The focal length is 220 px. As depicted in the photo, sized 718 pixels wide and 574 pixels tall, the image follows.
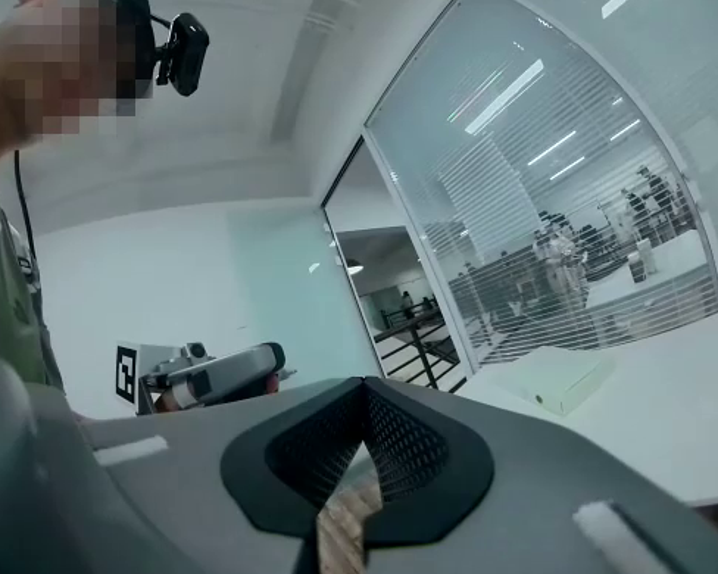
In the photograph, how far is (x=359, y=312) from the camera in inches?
73.07

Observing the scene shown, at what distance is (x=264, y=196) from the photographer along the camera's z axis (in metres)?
1.825

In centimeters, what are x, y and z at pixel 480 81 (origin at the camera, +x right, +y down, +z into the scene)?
(48.1, -81.3, 59.9)

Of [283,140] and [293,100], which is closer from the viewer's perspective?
[293,100]

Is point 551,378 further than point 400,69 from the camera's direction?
No

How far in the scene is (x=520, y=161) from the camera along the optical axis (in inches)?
24.25

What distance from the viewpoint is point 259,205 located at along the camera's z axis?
1.710 metres

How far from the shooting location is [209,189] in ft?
5.375

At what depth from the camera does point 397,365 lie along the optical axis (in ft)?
7.532

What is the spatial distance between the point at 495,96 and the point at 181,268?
6.600 ft

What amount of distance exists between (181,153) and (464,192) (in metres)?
2.404

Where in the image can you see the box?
[565,377]

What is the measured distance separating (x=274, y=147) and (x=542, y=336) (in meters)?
2.728

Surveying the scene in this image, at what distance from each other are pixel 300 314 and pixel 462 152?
143.8 centimetres

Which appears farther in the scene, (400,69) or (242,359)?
(400,69)

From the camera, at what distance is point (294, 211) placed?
1.850m

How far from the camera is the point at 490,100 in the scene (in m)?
0.606

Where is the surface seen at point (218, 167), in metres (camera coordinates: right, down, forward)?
(-1.338, -1.103, 1.725)
